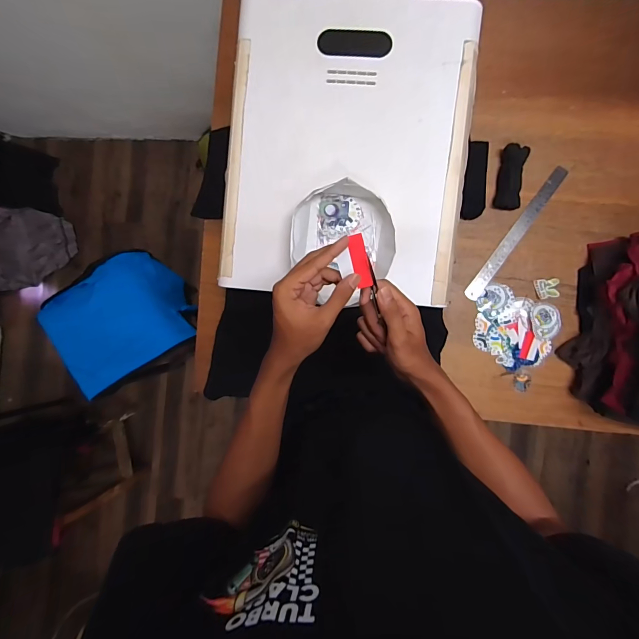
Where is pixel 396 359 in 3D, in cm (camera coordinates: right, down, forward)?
(9.2, 4.7, 40.8)

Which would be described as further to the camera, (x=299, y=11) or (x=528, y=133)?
(x=528, y=133)

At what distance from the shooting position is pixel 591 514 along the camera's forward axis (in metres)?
1.483

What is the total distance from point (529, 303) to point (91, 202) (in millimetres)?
1857

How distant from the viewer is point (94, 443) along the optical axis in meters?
1.439

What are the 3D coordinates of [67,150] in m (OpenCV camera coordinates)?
(-1.193, -0.800, 1.625)

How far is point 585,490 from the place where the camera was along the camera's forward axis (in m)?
1.487

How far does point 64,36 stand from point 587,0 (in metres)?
1.883

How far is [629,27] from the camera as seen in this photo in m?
0.657

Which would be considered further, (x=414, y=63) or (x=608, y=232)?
(x=608, y=232)

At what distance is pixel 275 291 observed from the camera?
0.386 m

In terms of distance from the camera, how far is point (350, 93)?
22.45 inches

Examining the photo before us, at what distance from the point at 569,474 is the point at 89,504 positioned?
1.959 meters

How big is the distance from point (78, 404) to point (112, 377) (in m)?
0.498

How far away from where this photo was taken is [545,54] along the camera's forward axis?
0.707 m

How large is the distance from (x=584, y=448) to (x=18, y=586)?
2365 mm

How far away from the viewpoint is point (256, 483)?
0.396 m

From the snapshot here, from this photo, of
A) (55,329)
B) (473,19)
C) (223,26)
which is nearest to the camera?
(473,19)

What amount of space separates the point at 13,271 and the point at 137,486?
3.718 feet

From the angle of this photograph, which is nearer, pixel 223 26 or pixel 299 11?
pixel 299 11

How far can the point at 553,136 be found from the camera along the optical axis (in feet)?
2.330

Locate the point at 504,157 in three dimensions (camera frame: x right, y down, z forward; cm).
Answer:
(38.0, -33.4, 70.6)

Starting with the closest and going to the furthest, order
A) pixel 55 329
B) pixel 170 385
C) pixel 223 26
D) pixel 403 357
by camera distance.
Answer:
pixel 403 357
pixel 223 26
pixel 55 329
pixel 170 385
